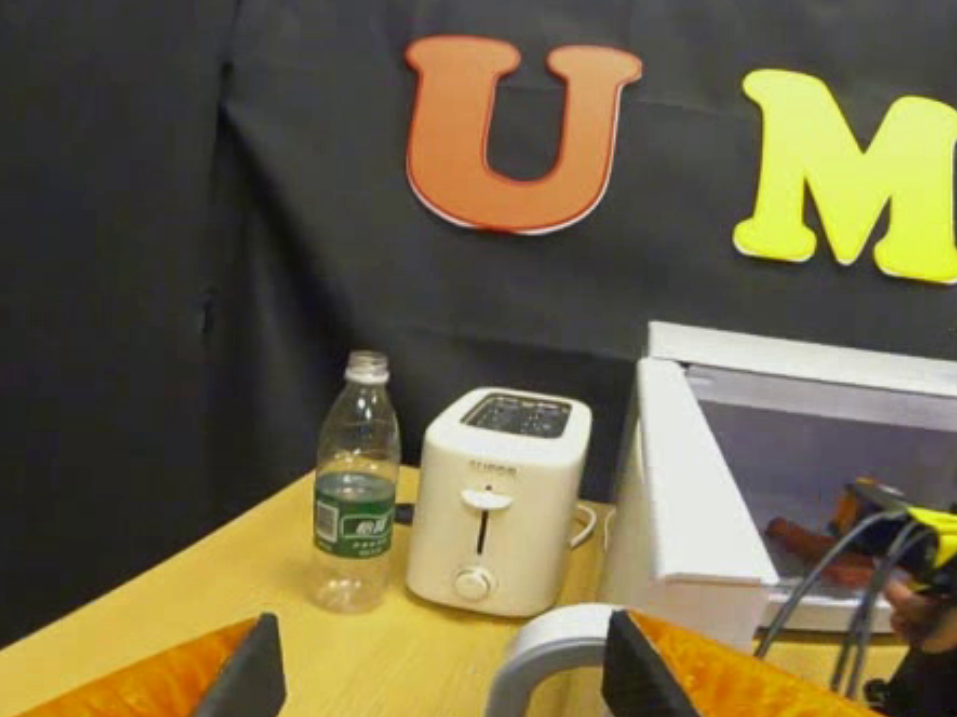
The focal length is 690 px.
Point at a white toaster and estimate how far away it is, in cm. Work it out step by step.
Pixel: (508, 437)
Endpoints: (419, 487), (572, 513)
Size in the image = √((572 − 419)² + (513 − 487)²) = 155 px
Real size ≈ 11.0 cm
Depth = focal length × real size / size in the image = 690 × 11.0 / 155 = 49.0 cm
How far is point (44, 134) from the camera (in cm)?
61.4
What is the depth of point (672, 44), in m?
0.815
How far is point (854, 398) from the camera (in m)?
0.394
